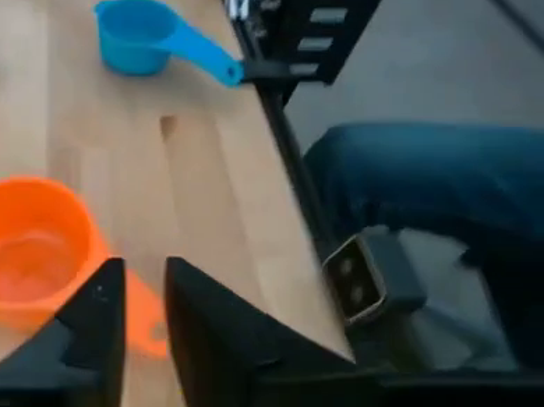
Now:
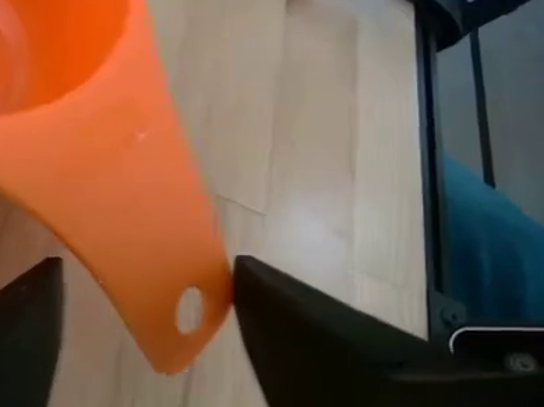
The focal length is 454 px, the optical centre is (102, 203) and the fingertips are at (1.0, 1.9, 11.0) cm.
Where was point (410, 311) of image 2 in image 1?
[300, 267]
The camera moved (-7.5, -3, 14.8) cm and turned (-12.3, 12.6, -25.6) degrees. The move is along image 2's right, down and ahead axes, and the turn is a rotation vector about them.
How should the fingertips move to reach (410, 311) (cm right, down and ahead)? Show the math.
In image 1: (300, 267)
Lens distortion: small
Without the rotation = (300, 267) rotated by (12.3, -12.6, 25.6) degrees = (168, 223)
Parallax in x = 168 − 410 = -242 px
Pixels from centre = 168 − 102 = 66 px
Depth = (focal length × move right − pixels from centre × move ahead) / parallax = (454 × (-7.5) − 66 × 14.8) / (-242) = (-3405 − 976.8) / (-242) = -4381.8 / (-242) = 18.1 cm
Right of the camera ≈ 12.5 cm
Down from the camera ≈ 4.4 cm
From the fingertips = (right, down, depth) − fingertips = (12.5, 4.4, 18.1) − (1.0, 1.9, 11.0) = (11.5, 2.5, 7.1) cm
Would the fingertips close on that exact spot? no
